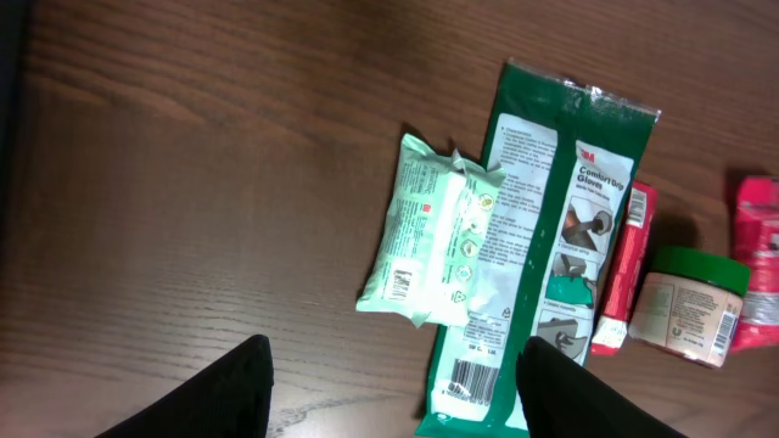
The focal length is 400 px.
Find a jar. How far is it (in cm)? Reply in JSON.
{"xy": [694, 291], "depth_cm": 30.2}
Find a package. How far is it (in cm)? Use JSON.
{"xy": [442, 206], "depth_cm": 27.8}
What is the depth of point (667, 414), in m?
0.371
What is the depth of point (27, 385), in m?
0.251
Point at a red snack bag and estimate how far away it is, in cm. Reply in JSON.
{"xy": [756, 248], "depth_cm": 36.2}
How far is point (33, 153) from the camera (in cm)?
24.7
